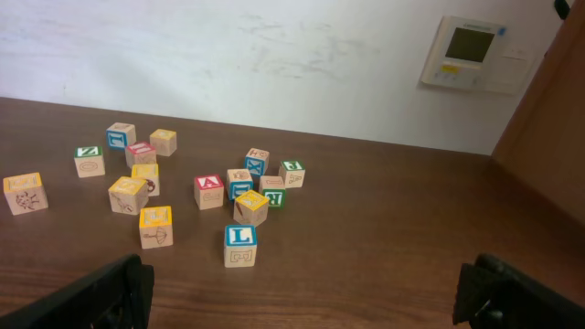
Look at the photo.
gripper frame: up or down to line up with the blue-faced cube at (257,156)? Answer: down
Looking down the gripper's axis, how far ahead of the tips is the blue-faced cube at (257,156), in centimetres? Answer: 34.2
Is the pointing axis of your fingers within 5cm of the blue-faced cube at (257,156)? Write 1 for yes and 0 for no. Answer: 0
